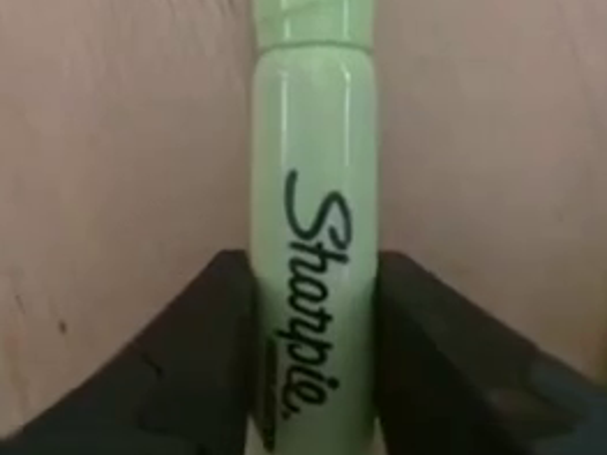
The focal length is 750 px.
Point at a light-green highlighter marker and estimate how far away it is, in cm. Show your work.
Location: (312, 61)
Edges: (250, 212), (377, 213)
Apparent span = √((377 − 250)² + (213 − 212)²) = 127 px
Physical span ≈ 1.6 cm
Depth = focal length × physical span / apparent span = 750 × 1.6 / 127 = 9.4 cm
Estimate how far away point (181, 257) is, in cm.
9.7
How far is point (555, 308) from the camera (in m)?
0.09
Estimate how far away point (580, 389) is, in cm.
6.6
